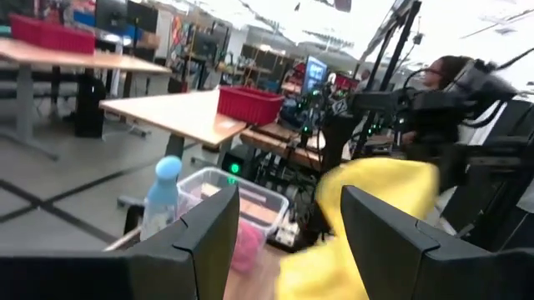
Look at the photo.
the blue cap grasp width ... 45 mm.
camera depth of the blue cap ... 515 mm.
